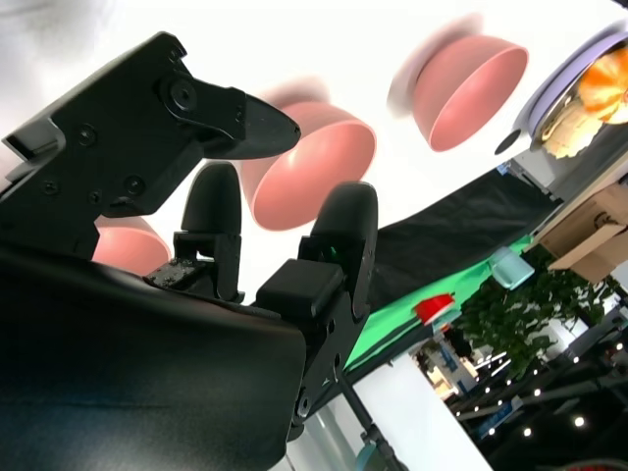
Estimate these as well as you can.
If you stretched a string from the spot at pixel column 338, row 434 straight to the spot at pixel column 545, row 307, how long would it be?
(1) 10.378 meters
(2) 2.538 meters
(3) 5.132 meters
2

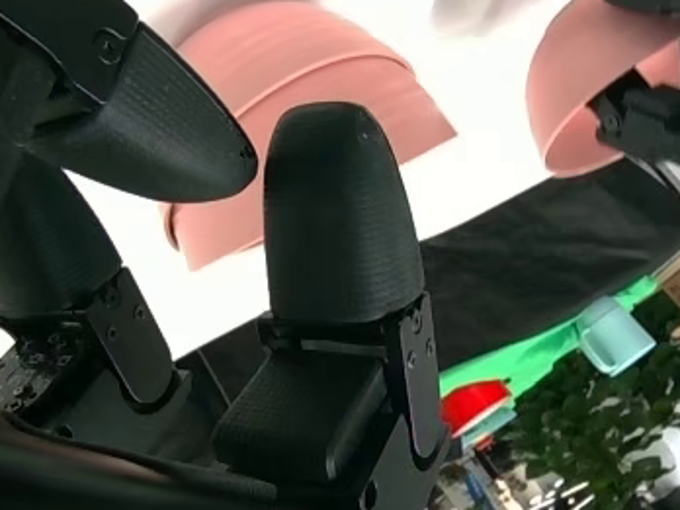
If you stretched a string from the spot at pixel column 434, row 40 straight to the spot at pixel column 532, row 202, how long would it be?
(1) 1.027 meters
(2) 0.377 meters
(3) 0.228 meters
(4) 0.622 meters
4

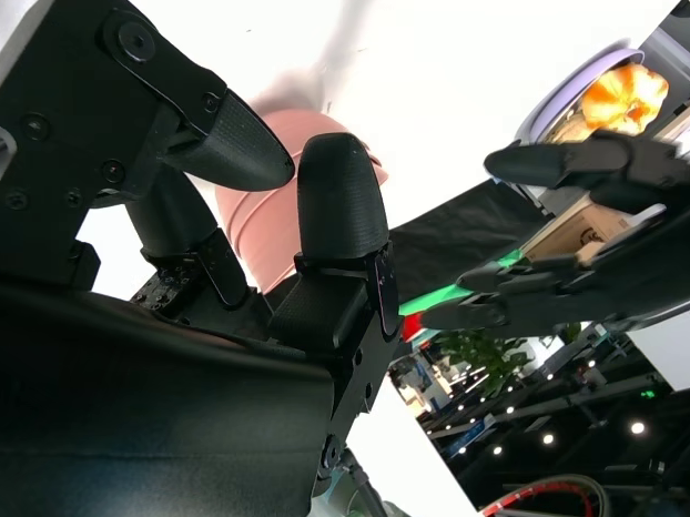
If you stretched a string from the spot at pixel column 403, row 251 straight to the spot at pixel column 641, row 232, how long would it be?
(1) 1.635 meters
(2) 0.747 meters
2

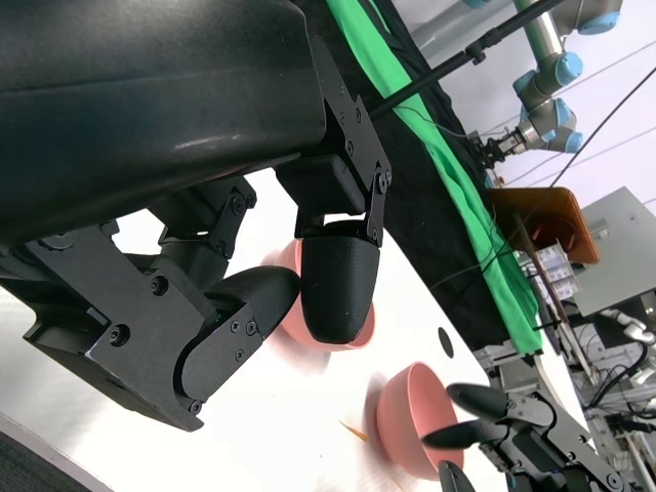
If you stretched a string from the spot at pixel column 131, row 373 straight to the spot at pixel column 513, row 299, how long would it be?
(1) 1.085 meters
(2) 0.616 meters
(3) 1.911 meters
1

